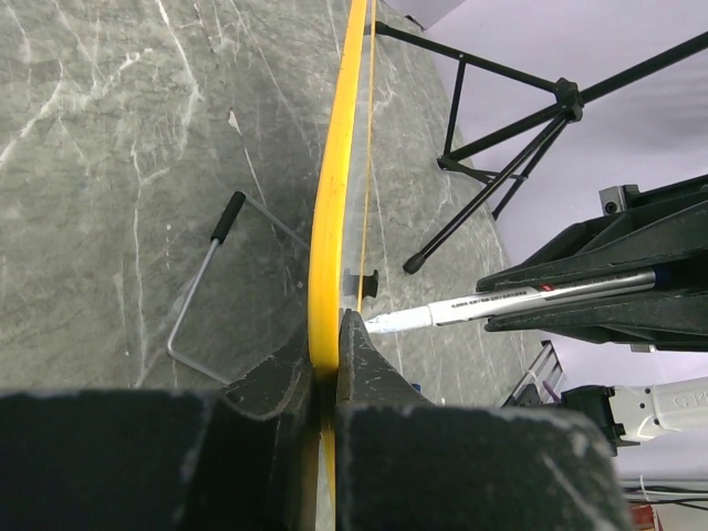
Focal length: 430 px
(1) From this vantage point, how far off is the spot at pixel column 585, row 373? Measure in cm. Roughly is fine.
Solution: About 87 cm.
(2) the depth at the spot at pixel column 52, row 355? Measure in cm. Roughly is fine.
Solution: It's roughly 23 cm from the lens.
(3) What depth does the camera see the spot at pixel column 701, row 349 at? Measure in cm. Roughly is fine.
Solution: Somewhere near 18 cm.
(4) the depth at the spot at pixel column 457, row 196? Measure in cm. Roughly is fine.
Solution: Looks like 75 cm.
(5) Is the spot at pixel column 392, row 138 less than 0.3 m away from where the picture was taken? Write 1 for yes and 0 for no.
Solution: 0
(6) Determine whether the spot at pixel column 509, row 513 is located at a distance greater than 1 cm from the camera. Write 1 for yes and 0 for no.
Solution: 1
